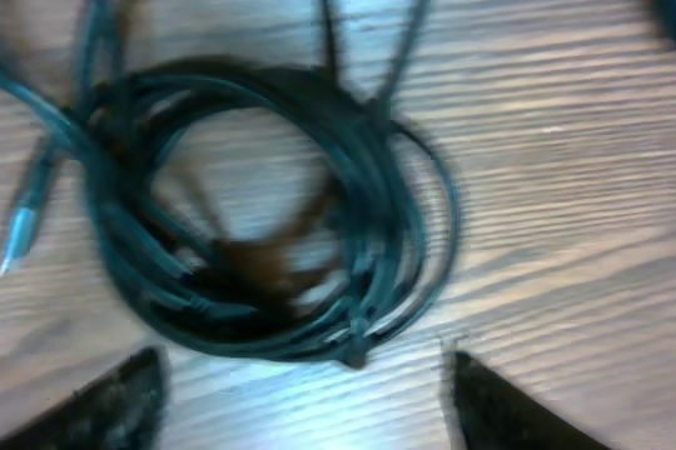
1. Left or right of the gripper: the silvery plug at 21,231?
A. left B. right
A
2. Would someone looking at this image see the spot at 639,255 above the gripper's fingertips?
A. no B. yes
B
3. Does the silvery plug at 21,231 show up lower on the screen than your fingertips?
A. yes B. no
B
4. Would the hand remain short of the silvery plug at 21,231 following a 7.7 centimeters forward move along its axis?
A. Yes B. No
B
